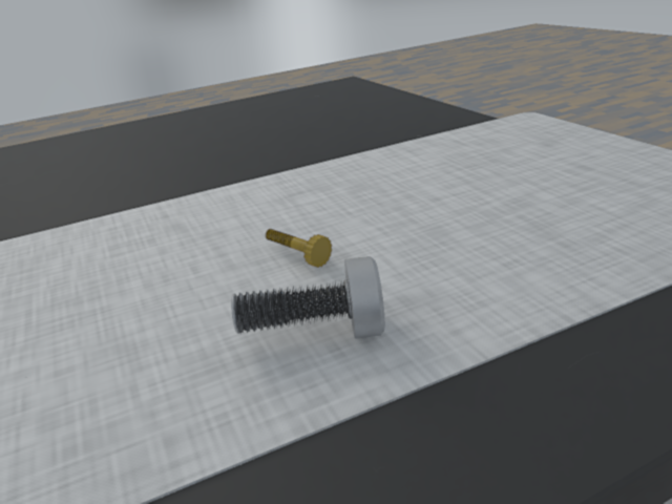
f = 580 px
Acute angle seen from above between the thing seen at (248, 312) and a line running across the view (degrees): 5
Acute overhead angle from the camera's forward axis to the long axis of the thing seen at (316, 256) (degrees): 46
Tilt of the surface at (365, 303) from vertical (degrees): 23
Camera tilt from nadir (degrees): 62
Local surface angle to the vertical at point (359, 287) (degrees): 47
